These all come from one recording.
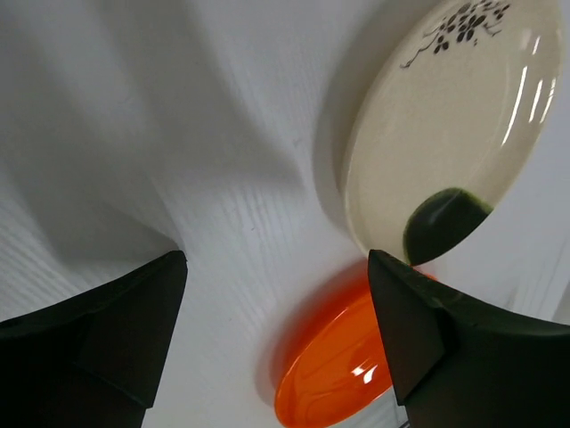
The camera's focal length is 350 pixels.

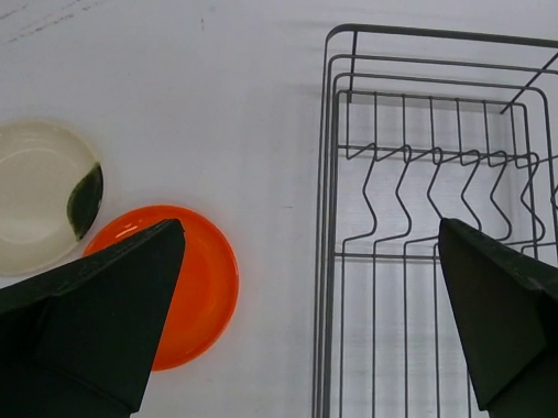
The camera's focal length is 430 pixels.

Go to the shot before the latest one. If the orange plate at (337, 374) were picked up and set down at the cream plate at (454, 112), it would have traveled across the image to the right.
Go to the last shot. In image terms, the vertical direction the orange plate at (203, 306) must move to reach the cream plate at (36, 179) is up.
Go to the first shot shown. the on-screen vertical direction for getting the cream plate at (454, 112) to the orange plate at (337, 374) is down
